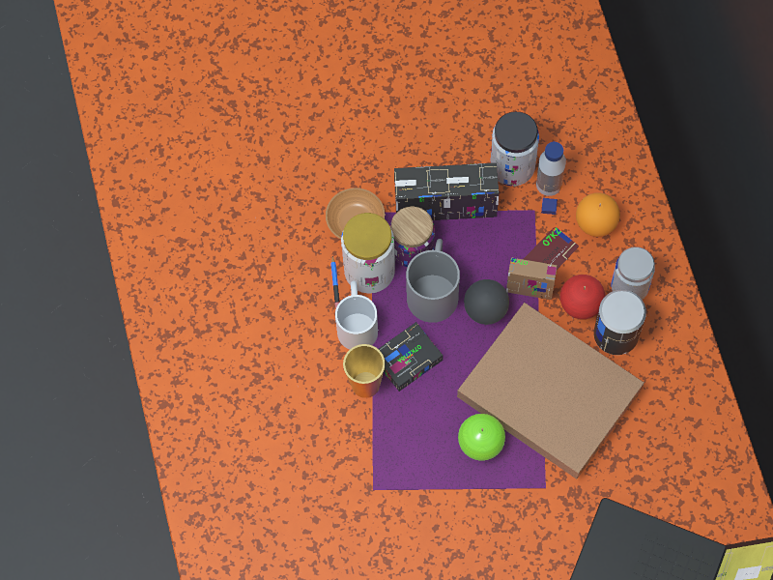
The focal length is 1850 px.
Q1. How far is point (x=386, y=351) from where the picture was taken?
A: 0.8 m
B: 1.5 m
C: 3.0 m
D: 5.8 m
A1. C

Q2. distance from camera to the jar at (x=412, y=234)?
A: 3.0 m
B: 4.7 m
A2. A

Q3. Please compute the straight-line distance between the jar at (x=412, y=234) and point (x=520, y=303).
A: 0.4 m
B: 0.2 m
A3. B

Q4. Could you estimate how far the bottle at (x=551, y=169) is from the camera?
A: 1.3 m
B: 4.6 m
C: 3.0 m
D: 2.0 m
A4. C

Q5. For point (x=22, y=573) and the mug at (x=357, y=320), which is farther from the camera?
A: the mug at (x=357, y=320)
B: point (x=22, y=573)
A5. B

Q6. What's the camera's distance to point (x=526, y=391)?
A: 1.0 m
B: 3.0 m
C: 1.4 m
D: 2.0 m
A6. B

